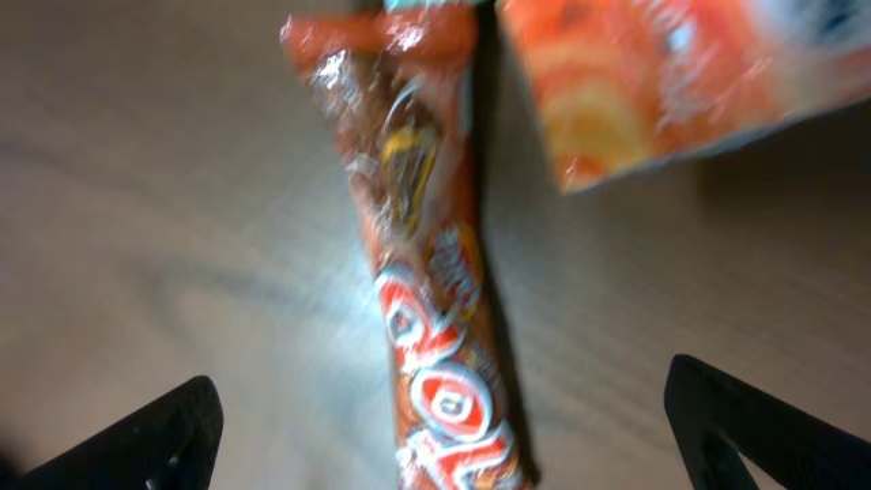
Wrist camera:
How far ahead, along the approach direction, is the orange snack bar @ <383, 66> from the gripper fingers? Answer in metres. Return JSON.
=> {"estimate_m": 0.053}
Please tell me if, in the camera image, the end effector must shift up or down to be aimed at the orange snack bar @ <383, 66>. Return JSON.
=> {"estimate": "up"}
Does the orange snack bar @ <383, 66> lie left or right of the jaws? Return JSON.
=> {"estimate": "left"}
